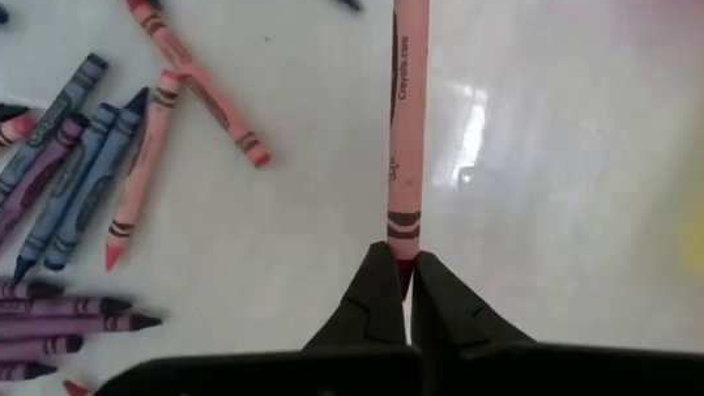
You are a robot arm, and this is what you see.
point (435, 22) distance to camera (mm): 199
3D dist point (73, 354) to point (207, 85) (mm): 144
measured depth of point (73, 354) (mm): 202
camera depth of point (207, 85) (mm): 178
